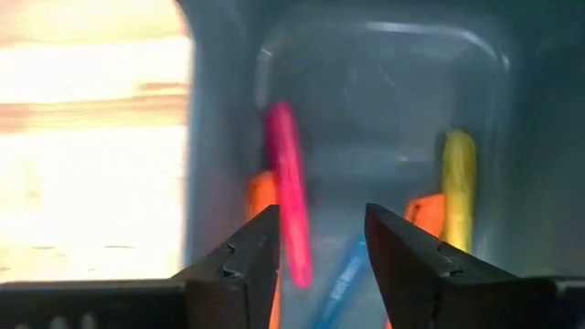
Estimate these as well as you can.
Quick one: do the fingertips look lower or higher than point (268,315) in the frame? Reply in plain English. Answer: The fingertips are higher in the frame.
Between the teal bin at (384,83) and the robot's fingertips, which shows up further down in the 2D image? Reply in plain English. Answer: In the 2D image, the robot's fingertips appear further down.
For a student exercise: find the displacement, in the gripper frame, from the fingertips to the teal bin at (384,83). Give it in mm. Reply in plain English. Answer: It needs 30 mm to the right, 42 mm up and 49 mm forward.
